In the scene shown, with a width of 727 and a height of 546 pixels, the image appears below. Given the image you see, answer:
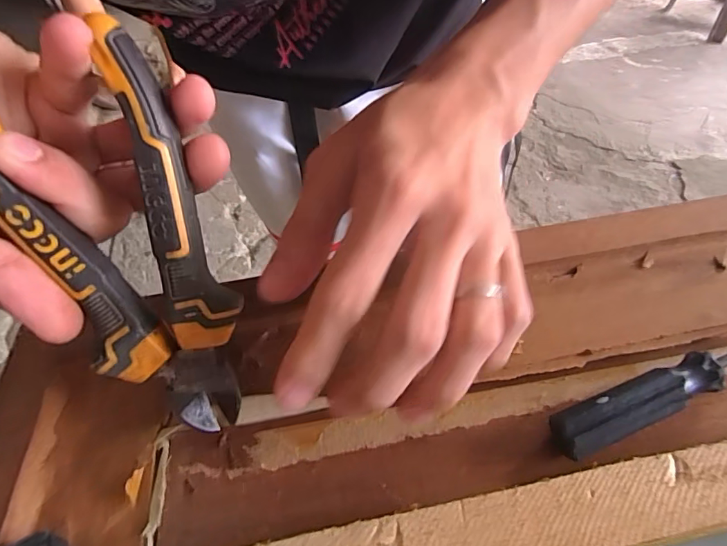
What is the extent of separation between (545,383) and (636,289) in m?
0.07

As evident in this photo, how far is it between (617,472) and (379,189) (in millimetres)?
129

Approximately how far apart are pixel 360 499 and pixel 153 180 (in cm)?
13.5

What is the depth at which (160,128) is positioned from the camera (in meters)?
0.16

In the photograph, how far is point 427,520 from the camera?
157mm

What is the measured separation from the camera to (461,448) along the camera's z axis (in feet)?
0.58

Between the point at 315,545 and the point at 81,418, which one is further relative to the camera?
the point at 81,418

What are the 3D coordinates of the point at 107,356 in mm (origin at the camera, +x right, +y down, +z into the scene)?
(-86, 28, 171)

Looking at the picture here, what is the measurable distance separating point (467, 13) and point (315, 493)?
0.37 meters

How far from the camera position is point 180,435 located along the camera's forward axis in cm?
19.6

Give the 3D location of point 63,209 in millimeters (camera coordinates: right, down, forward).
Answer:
(-101, -23, 170)

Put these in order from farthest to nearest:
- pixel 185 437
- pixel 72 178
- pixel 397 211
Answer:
pixel 185 437, pixel 72 178, pixel 397 211

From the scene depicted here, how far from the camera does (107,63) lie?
6.23 inches

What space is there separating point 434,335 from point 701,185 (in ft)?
4.76

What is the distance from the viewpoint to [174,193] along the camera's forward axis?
0.17 metres

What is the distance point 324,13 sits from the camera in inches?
13.18

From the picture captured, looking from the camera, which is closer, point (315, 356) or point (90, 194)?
point (315, 356)

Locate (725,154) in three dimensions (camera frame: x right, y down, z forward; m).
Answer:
(1.132, -0.368, 1.283)

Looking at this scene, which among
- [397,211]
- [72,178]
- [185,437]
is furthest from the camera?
[185,437]

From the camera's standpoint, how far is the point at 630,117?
4.727 feet

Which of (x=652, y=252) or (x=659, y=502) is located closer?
(x=659, y=502)

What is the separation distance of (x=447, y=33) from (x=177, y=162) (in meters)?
0.29

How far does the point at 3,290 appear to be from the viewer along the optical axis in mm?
156
